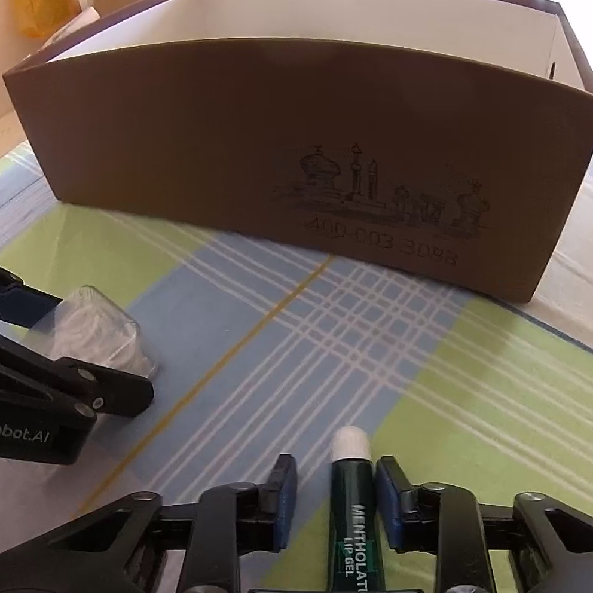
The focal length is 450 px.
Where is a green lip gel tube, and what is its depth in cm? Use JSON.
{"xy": [352, 522], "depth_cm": 12.0}
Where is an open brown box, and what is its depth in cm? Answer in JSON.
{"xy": [217, 133], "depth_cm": 19.3}
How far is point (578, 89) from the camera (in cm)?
11.9
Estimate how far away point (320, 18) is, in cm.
32.6
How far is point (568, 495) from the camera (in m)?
0.165
